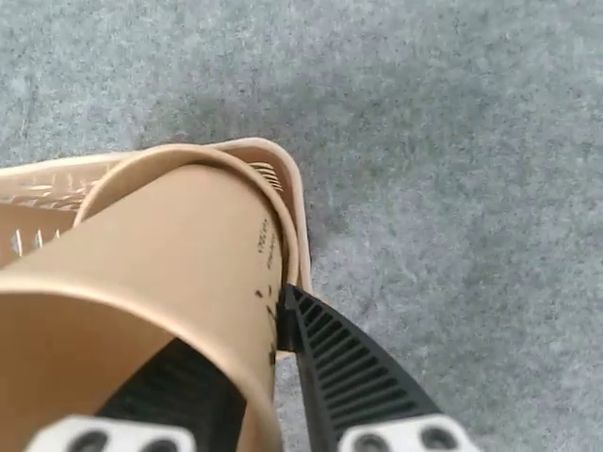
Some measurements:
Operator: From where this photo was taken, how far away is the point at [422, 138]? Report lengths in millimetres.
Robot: I'd estimate 298 millimeters.
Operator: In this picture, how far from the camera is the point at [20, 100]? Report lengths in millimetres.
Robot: 313 millimeters.
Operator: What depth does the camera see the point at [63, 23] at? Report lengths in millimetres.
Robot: Depth: 315 millimeters.
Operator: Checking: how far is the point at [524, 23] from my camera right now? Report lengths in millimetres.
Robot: I'd estimate 299 millimeters.
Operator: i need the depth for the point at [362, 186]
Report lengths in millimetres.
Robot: It's about 298 millimeters away.
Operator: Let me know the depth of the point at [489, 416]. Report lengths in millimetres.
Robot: About 287 millimeters from the camera.
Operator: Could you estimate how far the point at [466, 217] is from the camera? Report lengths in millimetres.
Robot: I'd say 294 millimeters.
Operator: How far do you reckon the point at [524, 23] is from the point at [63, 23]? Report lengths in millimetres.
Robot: About 334 millimeters, straight-line.
